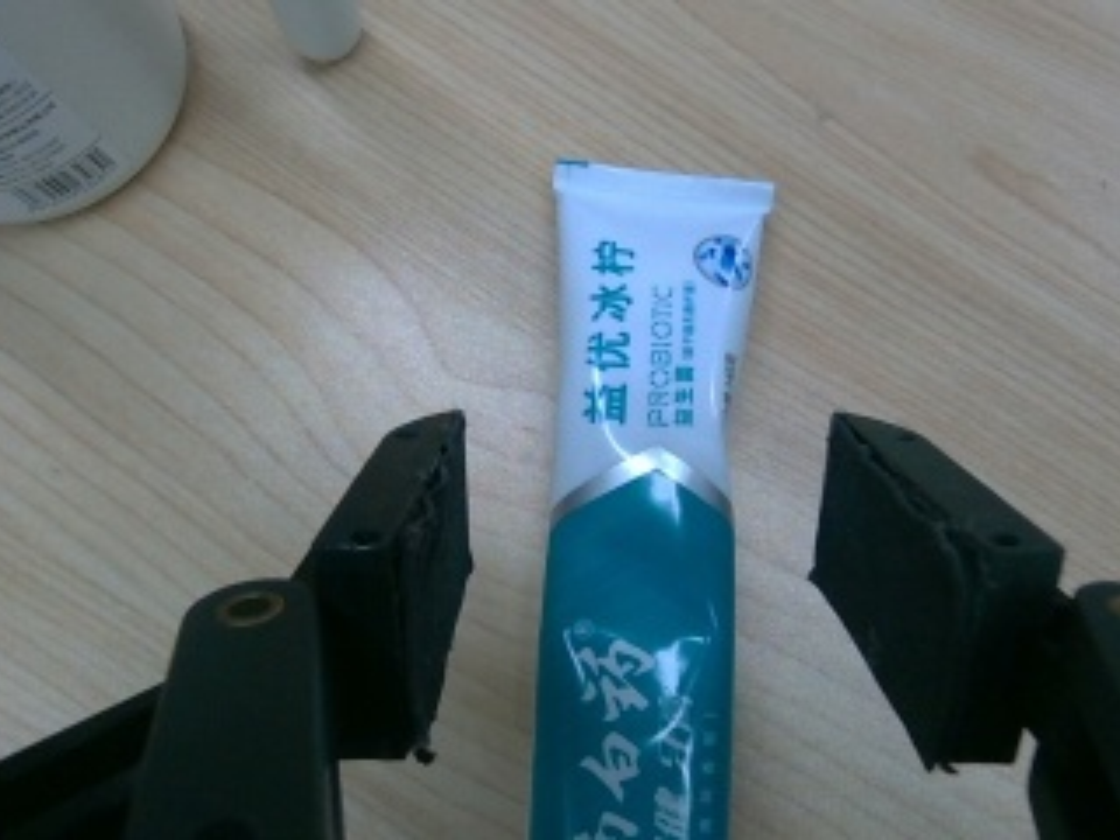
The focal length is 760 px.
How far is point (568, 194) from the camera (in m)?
0.15
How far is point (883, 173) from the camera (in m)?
0.17
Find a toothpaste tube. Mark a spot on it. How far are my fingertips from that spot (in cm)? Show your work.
Where the fingertips would meet: pixel (639, 463), depth ≈ 11.2 cm
Toothpaste tube: pixel (659, 232), depth ≈ 15.1 cm
Ahead = object depth - fingertip depth = 15.1 - 11.2 = 3.9 cm
Right of the fingertips ≈ 0.7 cm
Down from the fingertips ≈ -4.4 cm
Straight-line distance = sqrt(ahead^2 + right^2 + down^2) = sqrt(3.9^2 + 0.7^2 + (-4.4)^2) = 5.9 cm
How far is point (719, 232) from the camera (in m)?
0.15
